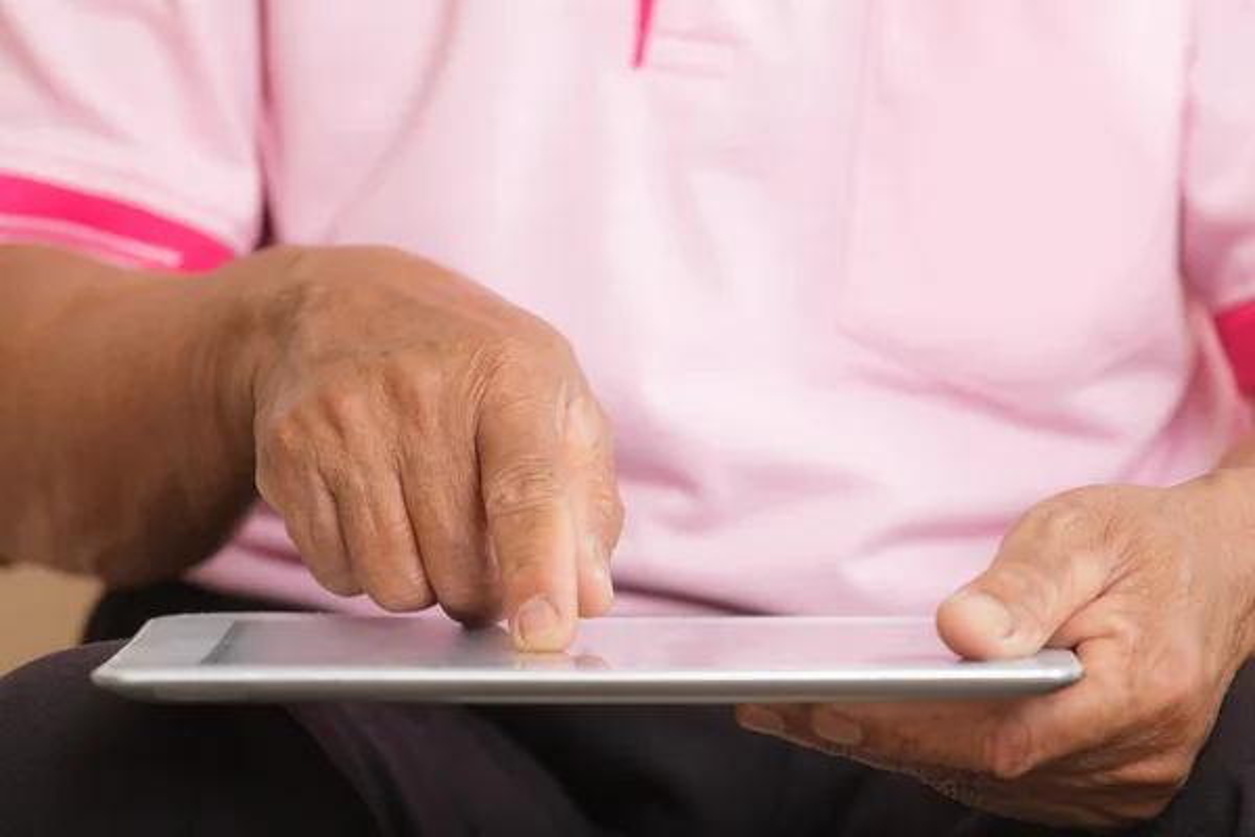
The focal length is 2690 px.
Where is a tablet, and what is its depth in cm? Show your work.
Pixel: (569, 672)
Endpoints: (109, 664), (1080, 672)
Size in the image = √((1080 − 109)² + (672 − 664)²) = 971 px
Actual size ≈ 23.5 cm
Depth = focal length × actual size / size in the image = 2690 × 23.5 / 971 = 65.1 cm
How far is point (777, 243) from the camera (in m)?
0.91
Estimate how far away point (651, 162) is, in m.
0.90
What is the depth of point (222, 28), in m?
0.92
